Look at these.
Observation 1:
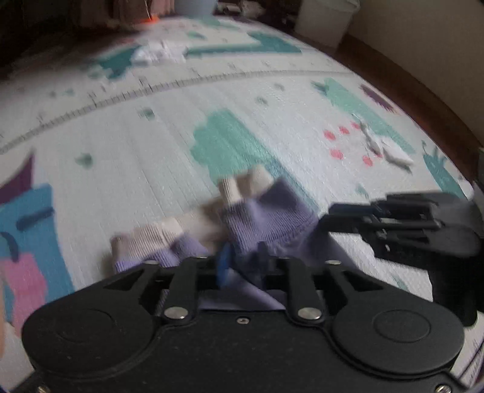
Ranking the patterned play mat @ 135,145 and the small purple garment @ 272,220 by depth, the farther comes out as the patterned play mat.
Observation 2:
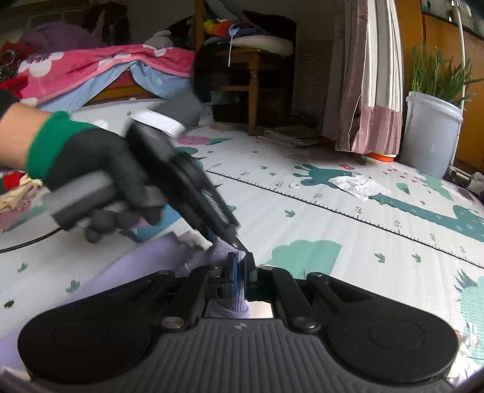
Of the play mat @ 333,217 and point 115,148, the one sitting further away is the play mat @ 333,217.
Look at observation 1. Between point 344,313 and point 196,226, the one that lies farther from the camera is point 196,226.
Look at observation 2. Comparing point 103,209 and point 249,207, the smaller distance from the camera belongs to point 103,209.
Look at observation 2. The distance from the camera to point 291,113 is forty-nine inches.
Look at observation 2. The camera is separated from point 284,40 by thirty-five inches.
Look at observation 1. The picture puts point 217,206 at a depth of eight inches.
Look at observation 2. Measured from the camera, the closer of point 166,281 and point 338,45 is point 166,281.
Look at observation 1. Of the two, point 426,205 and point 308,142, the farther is point 308,142.
